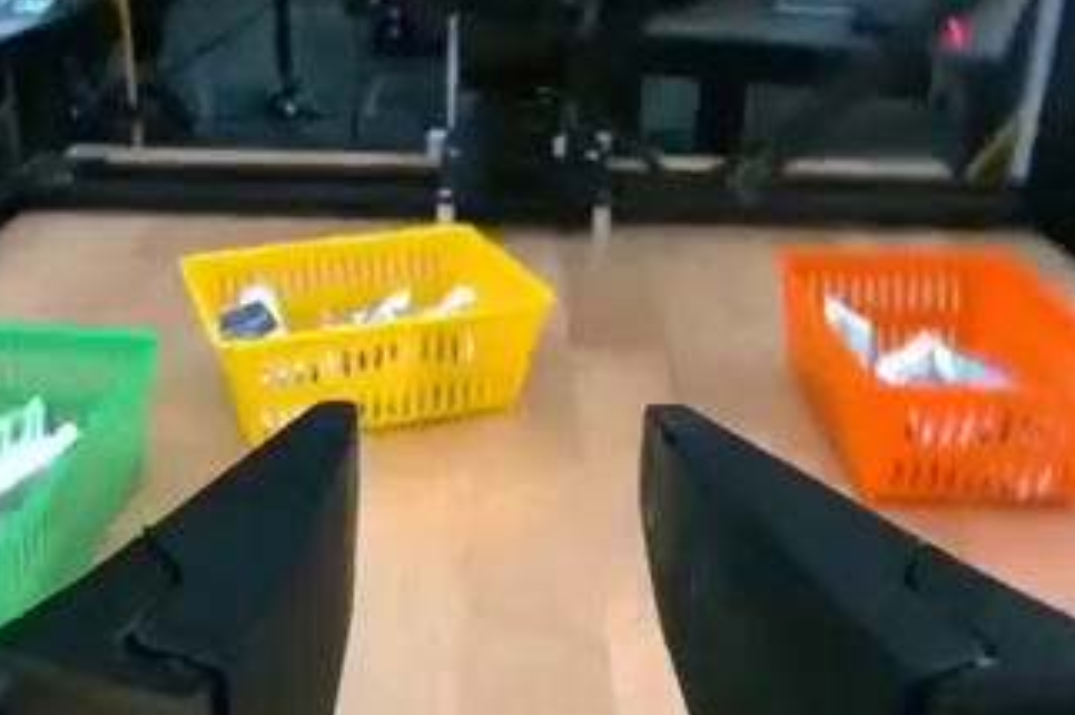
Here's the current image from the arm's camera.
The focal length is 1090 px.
breadth of the yellow bin located at x=432, y=369:
14.6 cm
the orange bin located at x=1023, y=442 z distance from camera:
41.2 cm
